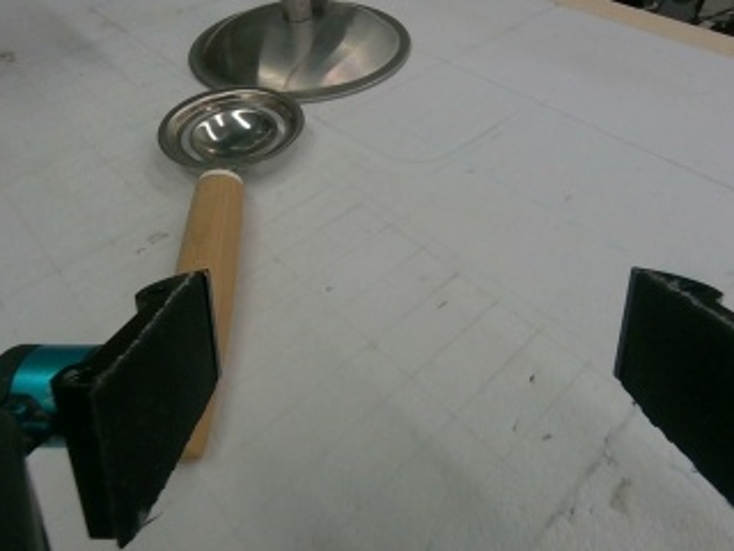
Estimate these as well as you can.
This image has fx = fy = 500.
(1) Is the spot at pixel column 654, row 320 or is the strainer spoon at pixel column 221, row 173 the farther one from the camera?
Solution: strainer spoon at pixel column 221, row 173
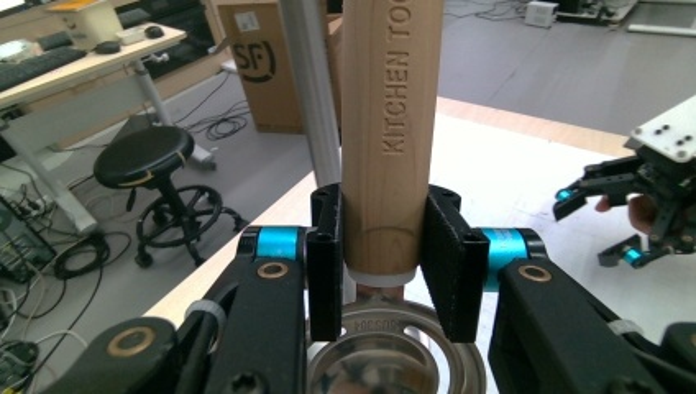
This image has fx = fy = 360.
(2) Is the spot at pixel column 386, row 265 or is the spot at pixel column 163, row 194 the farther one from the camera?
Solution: spot at pixel column 163, row 194
